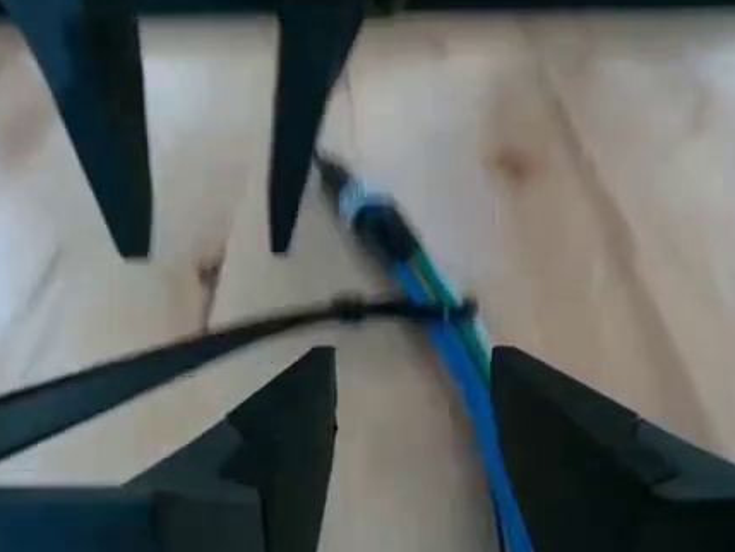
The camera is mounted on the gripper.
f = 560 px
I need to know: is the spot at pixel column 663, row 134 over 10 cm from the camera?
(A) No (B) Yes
B

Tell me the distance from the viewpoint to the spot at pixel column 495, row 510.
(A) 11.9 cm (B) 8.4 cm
A

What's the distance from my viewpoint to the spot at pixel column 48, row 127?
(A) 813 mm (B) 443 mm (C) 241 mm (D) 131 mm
C

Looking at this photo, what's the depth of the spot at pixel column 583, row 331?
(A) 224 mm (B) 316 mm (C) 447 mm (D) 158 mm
D

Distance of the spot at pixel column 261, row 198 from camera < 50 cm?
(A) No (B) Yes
B

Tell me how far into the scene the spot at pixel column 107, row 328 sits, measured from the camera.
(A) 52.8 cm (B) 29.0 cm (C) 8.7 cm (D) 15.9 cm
D

